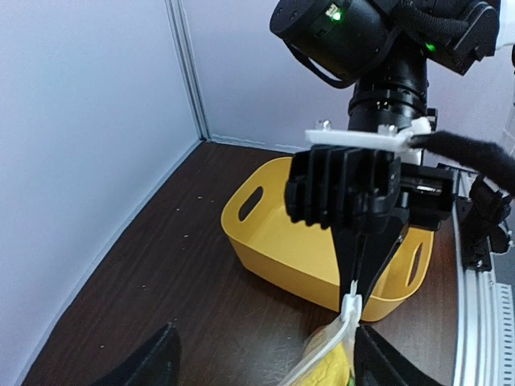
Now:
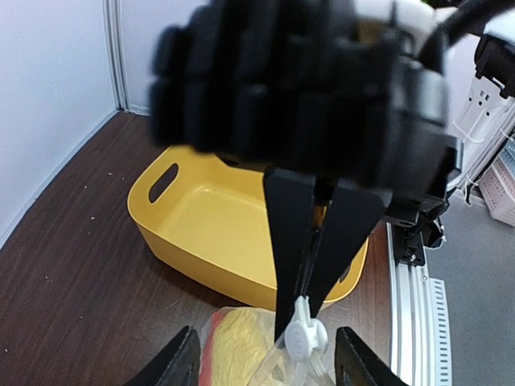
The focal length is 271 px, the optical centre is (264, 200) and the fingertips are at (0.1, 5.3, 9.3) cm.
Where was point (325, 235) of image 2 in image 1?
[368, 240]
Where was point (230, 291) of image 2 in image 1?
[310, 295]
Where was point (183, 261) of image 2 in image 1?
[269, 270]
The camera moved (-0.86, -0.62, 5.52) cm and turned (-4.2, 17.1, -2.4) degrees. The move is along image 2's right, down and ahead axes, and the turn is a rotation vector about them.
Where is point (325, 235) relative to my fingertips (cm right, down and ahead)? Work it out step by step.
Same point in image 1: (368, 240)
Lens distortion: too large to triangulate
Depth by eye ≈ 9.3 cm
Right of the camera = (x - centre x) * depth / focal length = (325 - 264) * 9.3 / 271 = 2.1 cm
Down from the camera = (y - centre y) * depth / focal length = (235 - 200) * 9.3 / 271 = 1.2 cm
Offset = (right, down, depth) - fingertips = (2.1, 1.2, 9.3) - (0.1, 5.3, 9.3) = (2.0, -4.1, 0.0) cm
Between the fingers? no
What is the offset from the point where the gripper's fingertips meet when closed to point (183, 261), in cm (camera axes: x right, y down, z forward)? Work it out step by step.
Same point in image 1: (269, 270)
Lens distortion: too large to triangulate
Depth by eye ≈ 32.9 cm
Right of the camera ≈ -10.4 cm
Down from the camera ≈ 7.7 cm
Offset = (right, down, depth) - fingertips = (-10.4, 7.7, 32.9) - (0.1, 5.3, 9.3) = (-10.5, 2.4, 23.6) cm
Between the fingers? no
